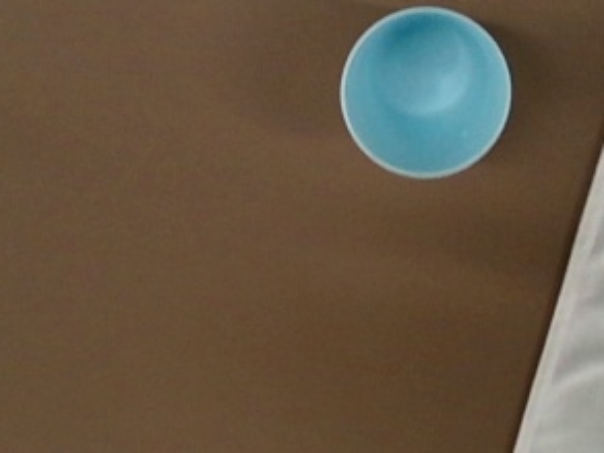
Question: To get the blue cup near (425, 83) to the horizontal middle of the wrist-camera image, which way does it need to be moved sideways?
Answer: Left.

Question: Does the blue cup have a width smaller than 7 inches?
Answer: Yes.

